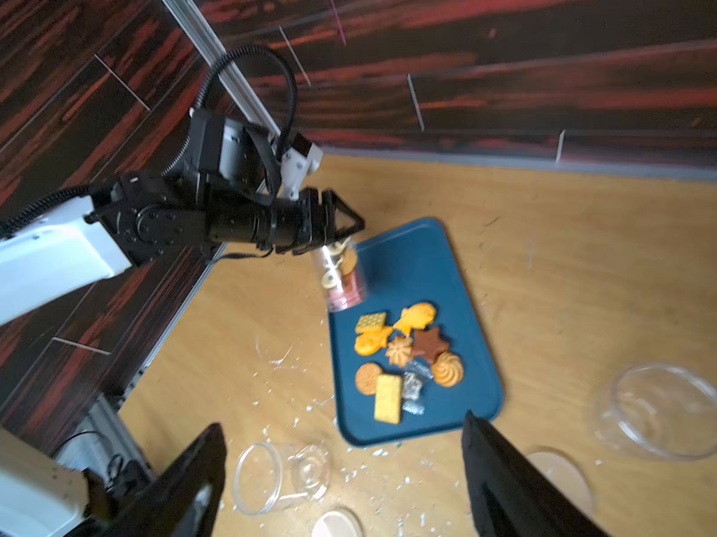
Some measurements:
Is the gripper going to be short of the blue tray at pixel (408,262) even after moving 7 inches in the direction it points? yes
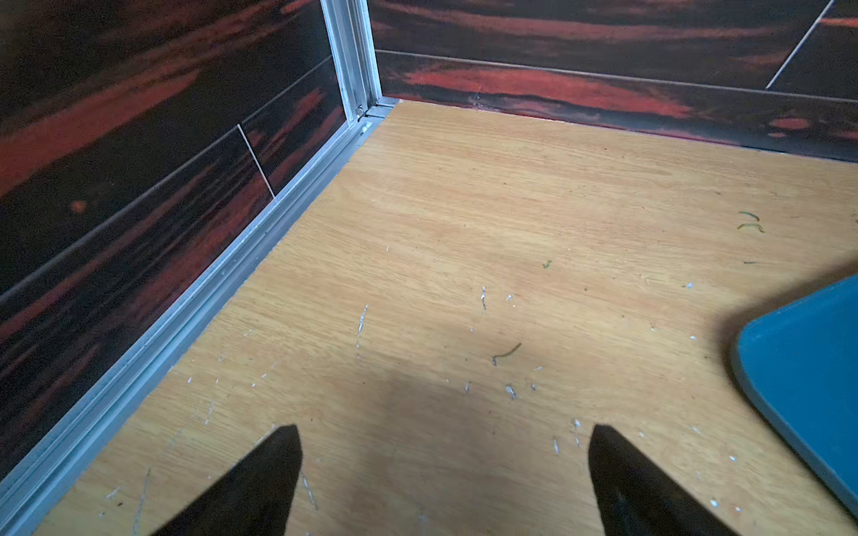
Is the gripper going to be short of the blue tray at pixel (784,382) even after moving 4 inches in the direction it points? no
